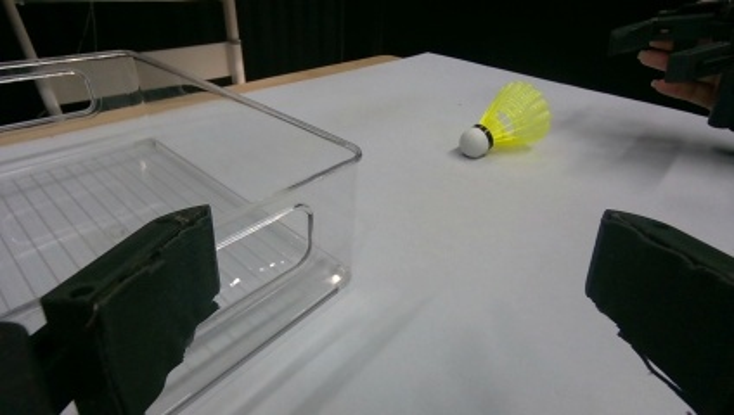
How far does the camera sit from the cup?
I can't find the cup in this picture.
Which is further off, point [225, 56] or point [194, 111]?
Point [225, 56].
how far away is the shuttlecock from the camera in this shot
34.9 centimetres.
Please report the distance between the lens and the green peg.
No green peg in view, so I can't say.
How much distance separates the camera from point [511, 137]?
35.4 centimetres.
